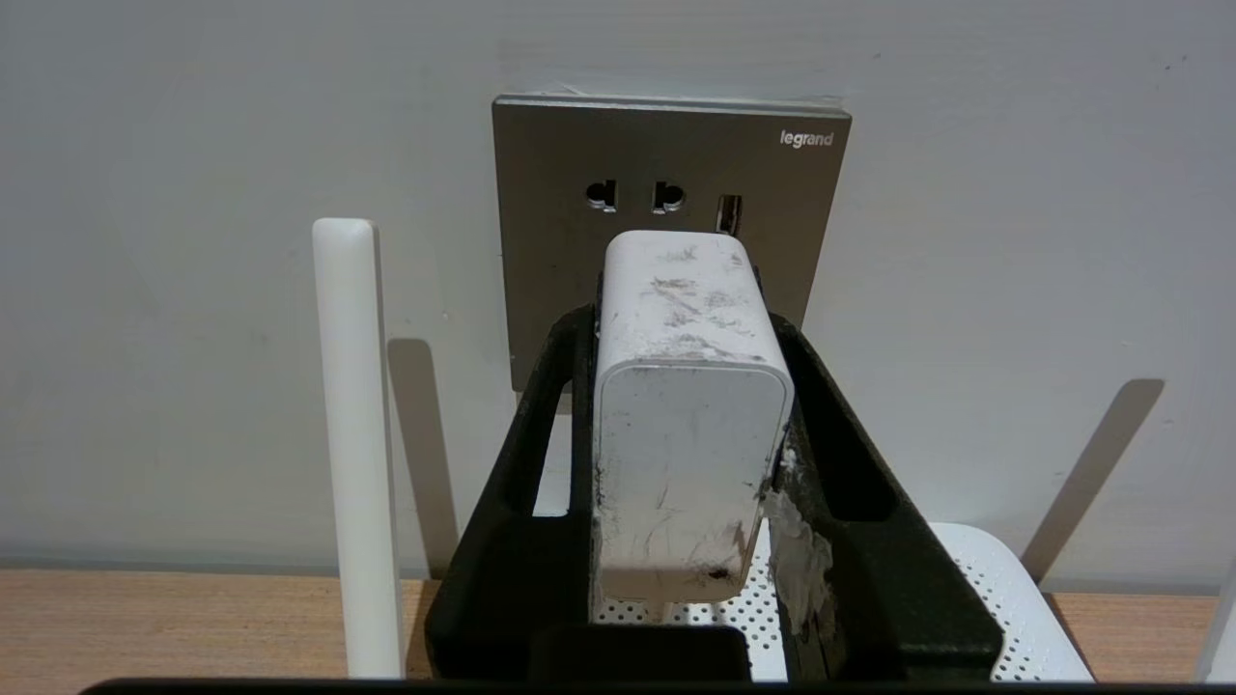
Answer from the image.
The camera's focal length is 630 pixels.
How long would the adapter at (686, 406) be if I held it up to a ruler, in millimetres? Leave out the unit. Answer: 71
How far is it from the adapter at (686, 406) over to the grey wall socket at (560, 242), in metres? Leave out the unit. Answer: 0.082
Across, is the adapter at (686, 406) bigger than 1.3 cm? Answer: Yes.
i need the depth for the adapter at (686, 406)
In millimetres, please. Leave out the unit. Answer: 95
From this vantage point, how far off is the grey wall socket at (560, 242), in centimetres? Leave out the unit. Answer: 16.4
